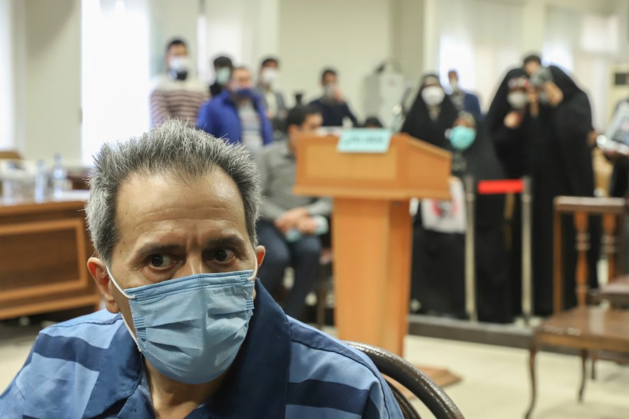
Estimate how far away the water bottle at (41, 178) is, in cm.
574.6
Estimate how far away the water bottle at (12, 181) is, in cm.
570.7
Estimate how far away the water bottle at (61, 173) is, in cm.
627.7
